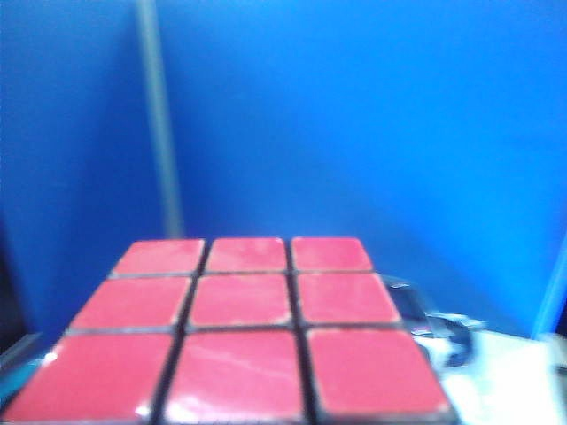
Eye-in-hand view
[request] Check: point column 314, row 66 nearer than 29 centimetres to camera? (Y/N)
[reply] N
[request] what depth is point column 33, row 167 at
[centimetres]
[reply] 44.1 centimetres.
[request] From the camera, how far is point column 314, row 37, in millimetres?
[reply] Looks like 501 millimetres.
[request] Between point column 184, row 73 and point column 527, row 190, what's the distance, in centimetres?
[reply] It's about 48.1 centimetres.
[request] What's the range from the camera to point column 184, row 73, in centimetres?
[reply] Approximately 57.4 centimetres.
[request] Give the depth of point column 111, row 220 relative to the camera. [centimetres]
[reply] 57.9 centimetres.
